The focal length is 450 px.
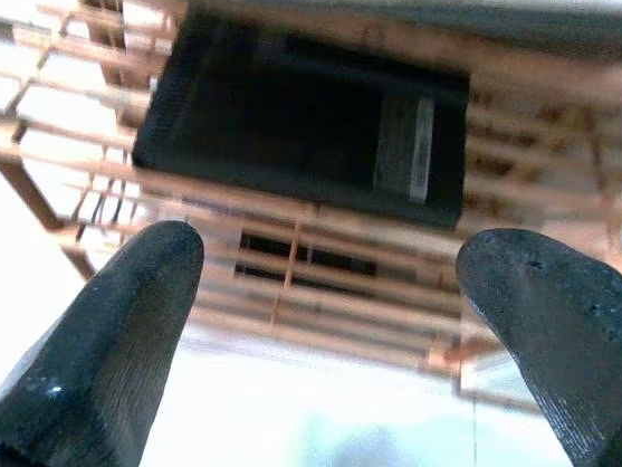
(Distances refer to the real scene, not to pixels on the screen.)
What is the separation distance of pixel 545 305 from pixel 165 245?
68 mm

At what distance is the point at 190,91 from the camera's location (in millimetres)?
282

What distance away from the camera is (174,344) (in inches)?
3.51

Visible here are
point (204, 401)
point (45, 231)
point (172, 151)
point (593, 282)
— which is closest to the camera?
point (593, 282)

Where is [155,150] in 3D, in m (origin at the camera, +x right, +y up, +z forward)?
(-0.101, 0.054, 0.284)

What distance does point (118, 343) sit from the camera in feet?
0.20

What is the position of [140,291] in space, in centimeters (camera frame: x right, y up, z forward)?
(-2.6, -0.9, 6.8)

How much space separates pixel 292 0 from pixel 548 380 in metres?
0.16

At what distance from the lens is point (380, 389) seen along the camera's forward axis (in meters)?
0.74

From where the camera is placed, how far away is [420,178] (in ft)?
0.92

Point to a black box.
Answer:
[298,125]

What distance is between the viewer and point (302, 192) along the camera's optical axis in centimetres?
28.2

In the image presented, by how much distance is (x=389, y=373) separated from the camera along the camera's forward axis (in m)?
0.75

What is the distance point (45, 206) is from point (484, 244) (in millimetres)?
508

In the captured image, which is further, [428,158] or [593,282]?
[428,158]

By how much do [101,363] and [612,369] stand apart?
0.226ft

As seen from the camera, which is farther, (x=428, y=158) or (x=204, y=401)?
(x=204, y=401)

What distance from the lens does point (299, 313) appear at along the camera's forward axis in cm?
66.1
